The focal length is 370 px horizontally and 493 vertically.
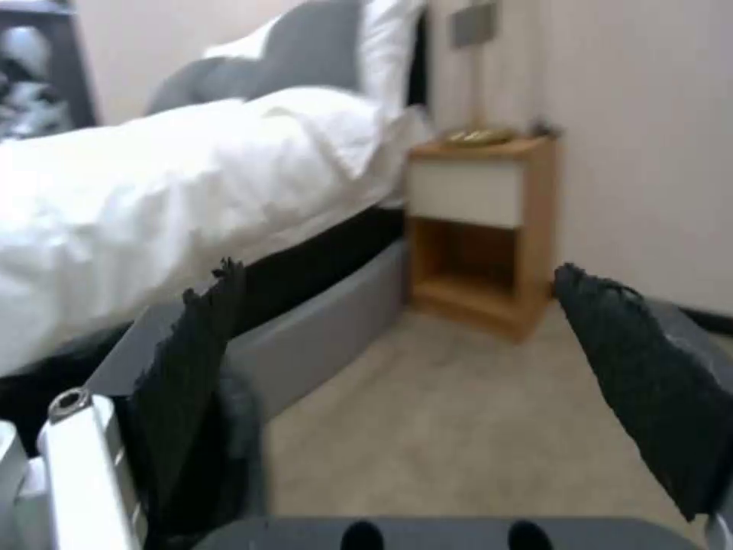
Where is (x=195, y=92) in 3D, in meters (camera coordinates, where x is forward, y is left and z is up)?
(1.497, 0.698, 0.562)

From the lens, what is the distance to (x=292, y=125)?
971mm

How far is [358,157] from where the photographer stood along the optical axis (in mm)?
990

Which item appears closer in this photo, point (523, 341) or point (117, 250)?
point (117, 250)

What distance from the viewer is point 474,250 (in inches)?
57.41

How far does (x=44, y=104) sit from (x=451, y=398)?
2.670 metres

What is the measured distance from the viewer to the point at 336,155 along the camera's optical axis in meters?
0.999

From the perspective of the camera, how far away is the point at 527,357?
1.069 meters

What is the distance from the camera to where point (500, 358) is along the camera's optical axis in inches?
42.59

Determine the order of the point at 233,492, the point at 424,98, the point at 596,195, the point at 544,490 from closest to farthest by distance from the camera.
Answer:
the point at 233,492 → the point at 544,490 → the point at 596,195 → the point at 424,98

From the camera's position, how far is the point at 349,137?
99.7 centimetres

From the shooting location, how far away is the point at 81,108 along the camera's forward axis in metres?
2.339

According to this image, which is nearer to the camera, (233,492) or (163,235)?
(233,492)

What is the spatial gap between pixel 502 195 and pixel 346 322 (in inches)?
20.57

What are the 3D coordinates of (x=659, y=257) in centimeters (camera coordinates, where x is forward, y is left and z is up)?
(110.8, -87.6, 4.5)

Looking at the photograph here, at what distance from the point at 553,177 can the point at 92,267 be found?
121.6 centimetres

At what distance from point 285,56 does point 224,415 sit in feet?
3.830

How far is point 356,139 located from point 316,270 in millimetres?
290

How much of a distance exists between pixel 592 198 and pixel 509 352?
481mm

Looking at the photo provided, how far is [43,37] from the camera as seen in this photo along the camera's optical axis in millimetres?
2199

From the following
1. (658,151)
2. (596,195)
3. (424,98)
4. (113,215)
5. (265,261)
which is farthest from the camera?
(424,98)

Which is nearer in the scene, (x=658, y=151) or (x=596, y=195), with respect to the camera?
(x=658, y=151)

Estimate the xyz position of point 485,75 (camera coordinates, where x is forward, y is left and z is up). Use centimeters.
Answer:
(135.1, -43.3, 55.2)
